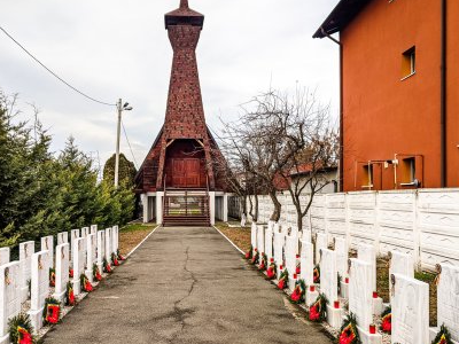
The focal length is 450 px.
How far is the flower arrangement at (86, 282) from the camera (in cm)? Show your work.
Edges: (84, 273), (87, 292)
Real span ≈ 36.0 cm
Span in pixels = √((87 − 84)² + (292 − 273)²) = 19 px
Distance from the camera = focal length × real span ÷ span in pixels = 450 × 36.0 ÷ 19 = 852.6 cm
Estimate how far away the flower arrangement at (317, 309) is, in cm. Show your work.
Edges: (320, 294), (318, 322)
Real span ≈ 38.0 cm
Span in pixels = √((320 − 318)² + (322 − 294)²) = 28 px
Distance from the camera = focal length × real span ÷ span in pixels = 450 × 38.0 ÷ 28 = 610.7 cm
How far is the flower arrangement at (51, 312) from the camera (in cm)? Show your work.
Edges: (53, 297), (51, 324)
Real span ≈ 36.8 cm
Span in pixels = √((53 − 51)² + (324 − 297)²) = 27 px
Distance from the camera = focal length × real span ÷ span in pixels = 450 × 36.8 ÷ 27 = 613.3 cm
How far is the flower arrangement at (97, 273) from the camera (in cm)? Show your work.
Edges: (96, 263), (98, 281)
Real span ≈ 37.1 cm
Span in pixels = √((98 − 96)² + (281 − 263)²) = 18 px
Distance from the camera = focal length × real span ÷ span in pixels = 450 × 37.1 ÷ 18 = 927.5 cm
